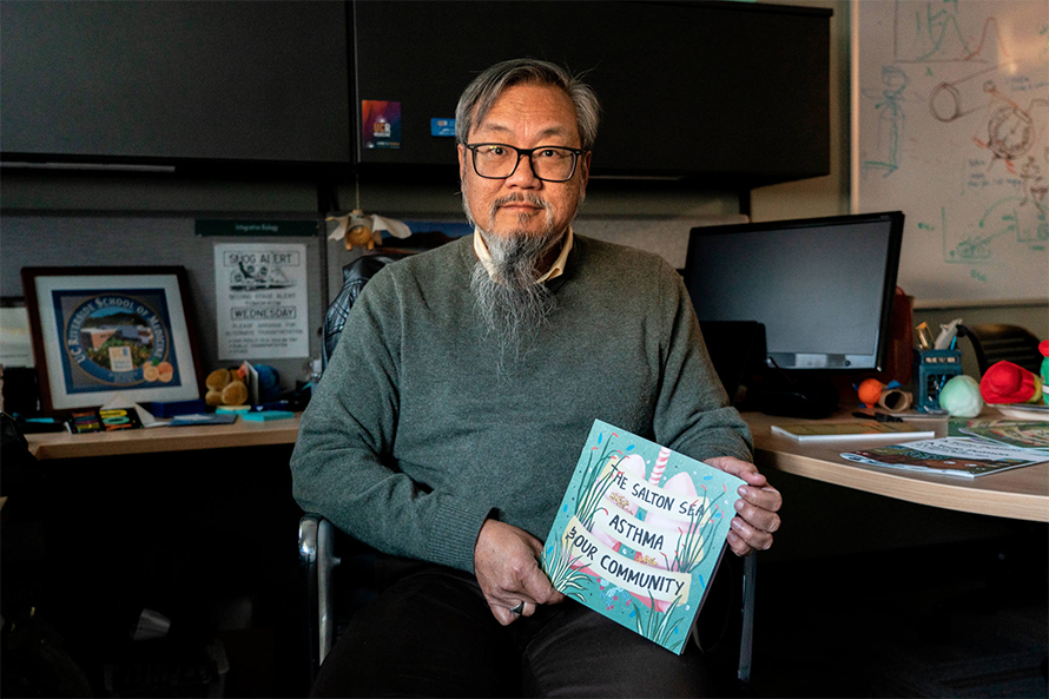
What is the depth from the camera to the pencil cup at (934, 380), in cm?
180.7
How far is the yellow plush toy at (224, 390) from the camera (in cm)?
201.4
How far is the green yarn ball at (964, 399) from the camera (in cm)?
170.2
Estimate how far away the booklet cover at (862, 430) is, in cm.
150.9
